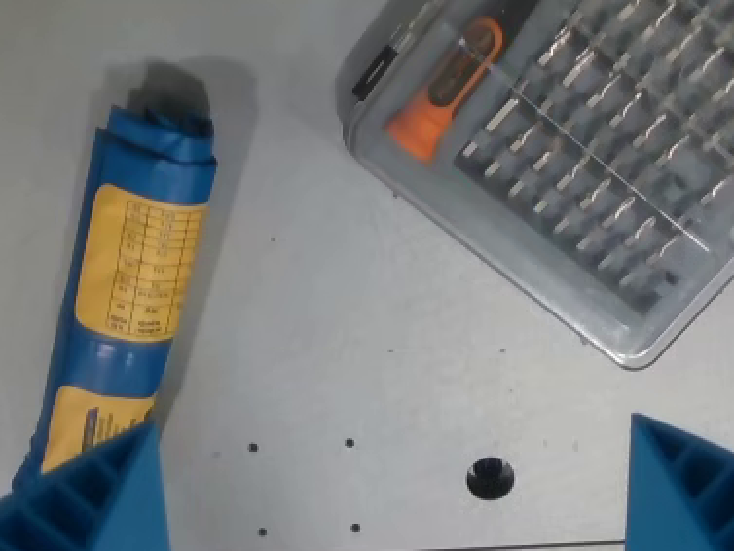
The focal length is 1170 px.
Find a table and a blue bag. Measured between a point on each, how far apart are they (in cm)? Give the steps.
Table: pixel (417, 343), depth ≈ 42.3 cm
Blue bag: pixel (137, 275), depth ≈ 37.9 cm
Offset in the image plane ≈ 9.2 cm
Depth offset = 42.3 - 37.9 = 4.4 cm
Total distance = √(offset in the image plane² + depth offset²) = √(9.2² + 4.4²) = 10.2 cm
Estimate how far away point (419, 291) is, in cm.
41.5
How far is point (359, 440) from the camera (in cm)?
44.0
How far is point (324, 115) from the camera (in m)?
0.387
